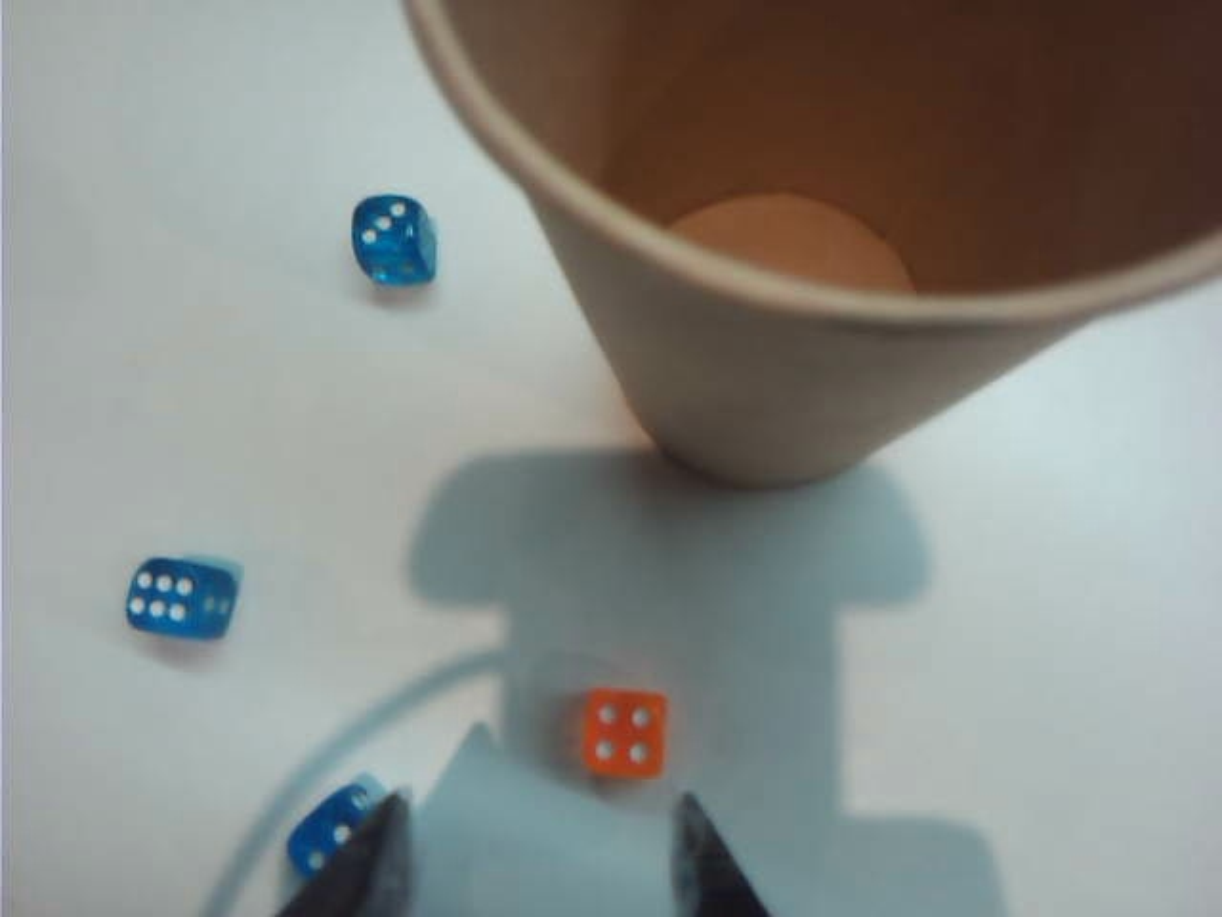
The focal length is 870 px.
If the image is revealed gradually from the bottom up, which of the paper cup or the orange die seen at (625, 730) appears first? Return JSON.
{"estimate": "the orange die"}
If the paper cup were knocked straight sideways toward the closer of the photo's left and right edges, which edge would it head for, right or left? Return JSON.
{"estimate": "right"}
